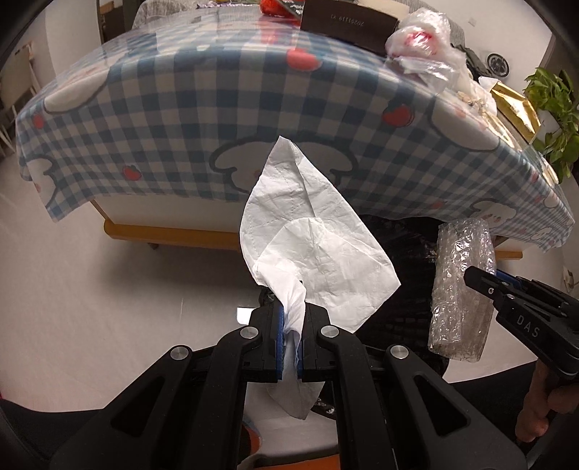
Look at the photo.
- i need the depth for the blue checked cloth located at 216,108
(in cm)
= 13.2
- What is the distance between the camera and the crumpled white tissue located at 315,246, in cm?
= 11.7
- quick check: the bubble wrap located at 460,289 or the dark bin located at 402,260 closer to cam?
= bubble wrap
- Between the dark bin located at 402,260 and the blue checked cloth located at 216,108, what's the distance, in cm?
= 33.3
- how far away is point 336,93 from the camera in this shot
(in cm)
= 12.2
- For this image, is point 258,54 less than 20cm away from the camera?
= Yes.
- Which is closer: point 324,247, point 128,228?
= point 324,247
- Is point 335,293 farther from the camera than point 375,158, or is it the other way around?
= point 375,158
